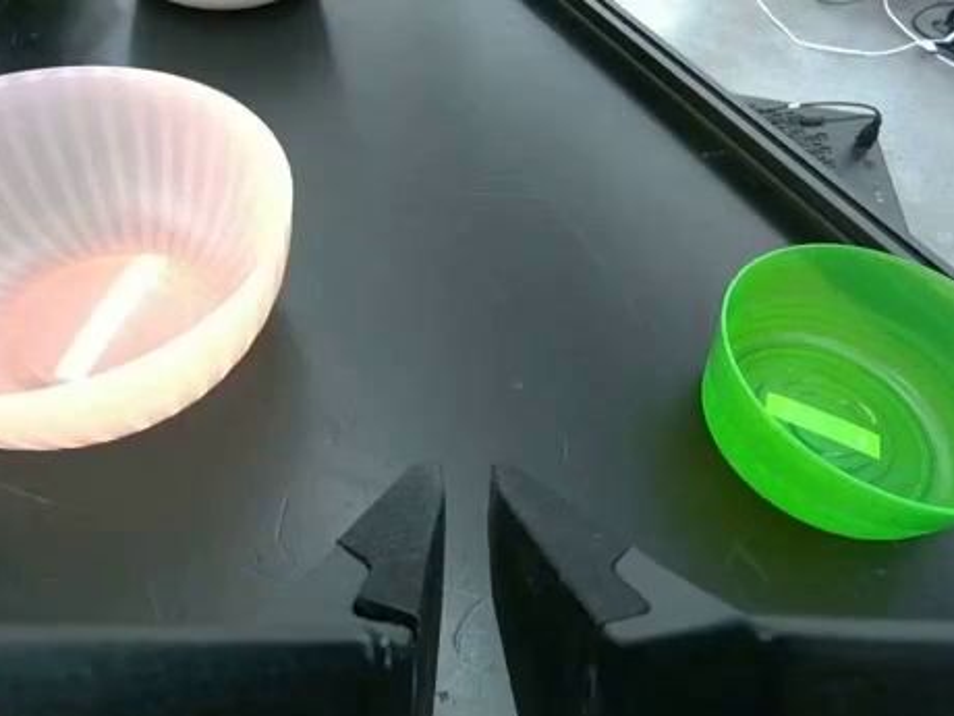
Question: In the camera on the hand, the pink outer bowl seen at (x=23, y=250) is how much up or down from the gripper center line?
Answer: up: 0.4 cm

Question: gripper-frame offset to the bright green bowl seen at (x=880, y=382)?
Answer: right: 19.5 cm, then down: 4.5 cm, then forward: 16.5 cm

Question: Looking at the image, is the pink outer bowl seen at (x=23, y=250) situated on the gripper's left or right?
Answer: left

